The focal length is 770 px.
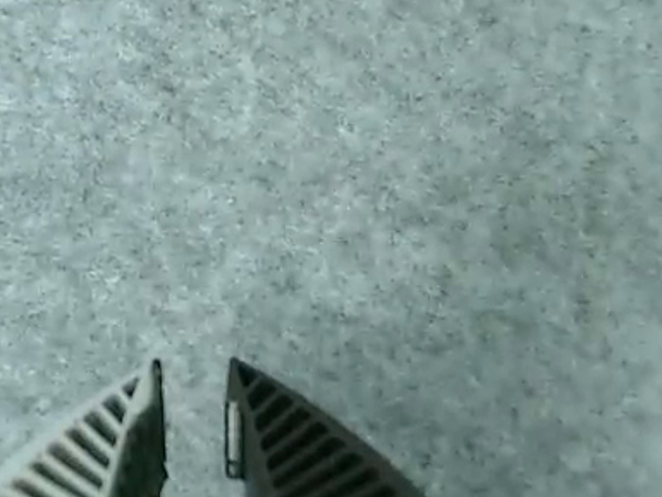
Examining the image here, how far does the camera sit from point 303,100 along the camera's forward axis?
197 millimetres

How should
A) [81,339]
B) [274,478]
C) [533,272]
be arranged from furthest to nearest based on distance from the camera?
[533,272] > [81,339] > [274,478]

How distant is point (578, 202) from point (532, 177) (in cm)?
1.4

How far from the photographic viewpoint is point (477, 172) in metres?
0.20

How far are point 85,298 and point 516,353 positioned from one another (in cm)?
10.5

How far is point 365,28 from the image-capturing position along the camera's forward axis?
0.675 ft

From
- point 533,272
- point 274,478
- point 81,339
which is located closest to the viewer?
point 274,478

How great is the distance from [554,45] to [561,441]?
0.10 m

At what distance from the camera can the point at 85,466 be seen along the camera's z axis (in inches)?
3.86

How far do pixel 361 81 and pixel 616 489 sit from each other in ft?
0.39

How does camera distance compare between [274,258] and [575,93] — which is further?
[575,93]

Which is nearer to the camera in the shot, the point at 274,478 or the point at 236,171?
the point at 274,478

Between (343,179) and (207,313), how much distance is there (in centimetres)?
4.8

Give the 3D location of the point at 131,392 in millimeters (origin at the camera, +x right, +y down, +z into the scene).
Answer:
(-31, 22, 116)

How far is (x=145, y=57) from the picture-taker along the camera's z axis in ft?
0.62

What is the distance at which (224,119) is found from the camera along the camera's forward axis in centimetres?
18.9

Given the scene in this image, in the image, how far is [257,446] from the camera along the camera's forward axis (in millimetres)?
109

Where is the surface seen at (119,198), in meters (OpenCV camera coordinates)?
(-0.049, -0.012, 0.178)

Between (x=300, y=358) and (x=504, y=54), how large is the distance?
0.10 meters

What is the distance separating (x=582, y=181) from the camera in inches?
8.34

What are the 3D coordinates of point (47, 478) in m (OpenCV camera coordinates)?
(-0.036, 0.030, 0.095)

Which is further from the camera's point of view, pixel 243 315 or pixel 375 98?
pixel 375 98

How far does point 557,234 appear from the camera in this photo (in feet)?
0.68
